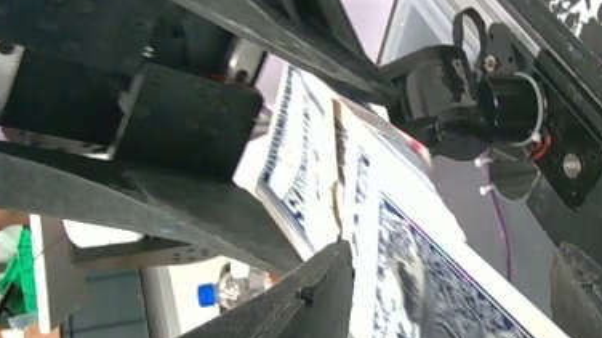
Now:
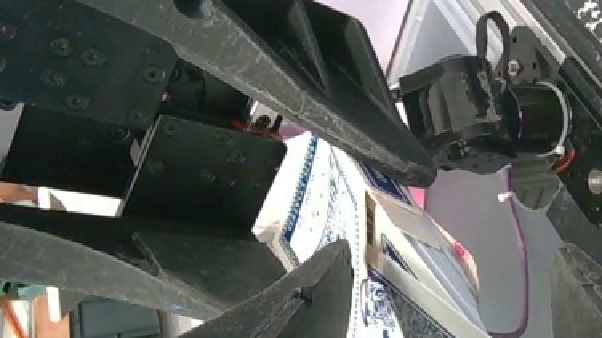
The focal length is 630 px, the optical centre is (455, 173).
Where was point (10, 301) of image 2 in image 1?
[0, 332]
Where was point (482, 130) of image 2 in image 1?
[458, 114]
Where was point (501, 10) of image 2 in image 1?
[478, 8]
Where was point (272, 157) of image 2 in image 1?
[250, 109]
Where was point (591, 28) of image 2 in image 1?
[562, 18]
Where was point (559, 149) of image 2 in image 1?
[535, 137]
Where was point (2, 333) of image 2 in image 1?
out of view
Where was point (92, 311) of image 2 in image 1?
out of view
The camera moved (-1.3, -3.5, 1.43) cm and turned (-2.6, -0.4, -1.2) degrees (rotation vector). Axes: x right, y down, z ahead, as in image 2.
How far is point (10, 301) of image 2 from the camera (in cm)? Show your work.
Same point in image 1: (0, 332)
Lens distortion: too large to triangulate
Estimated depth ≈ 222.4 cm
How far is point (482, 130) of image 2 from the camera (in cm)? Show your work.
Same point in image 1: (458, 114)
Lens distortion: small
Without the rotation = (458, 114) rotated by (2.6, 0.4, 1.2) degrees = (464, 85)
Parallax in y = 85 - 130 = -45 px
Pixels from centre = 85 - 173 = -88 px
Depth = (focal length * move down - pixels from centre * move ahead) / parallax = (630 * (-3.5) - (-88) * 1.43) / (-45) = (-2205 - (-125.84)) / (-45) = -2079.16 / (-45) = 46.2 cm
